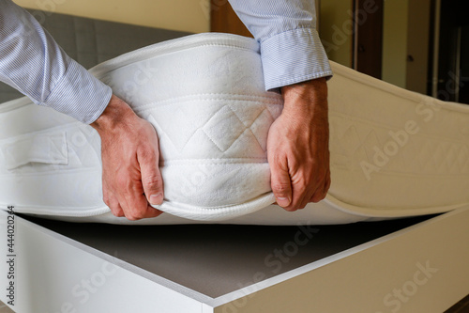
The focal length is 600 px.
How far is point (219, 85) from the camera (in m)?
0.895
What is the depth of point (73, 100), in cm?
94.5
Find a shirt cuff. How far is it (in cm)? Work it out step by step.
Location: (294, 58)
Edge pixels: (263, 65), (325, 52)
Span in pixels = √((325 - 263)² + (65 - 52)²) = 63 px
Real span ≈ 10.0 cm
Depth = focal length × real span / span in pixels = 600 × 10.0 / 63 = 95.2 cm
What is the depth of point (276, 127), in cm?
92.5
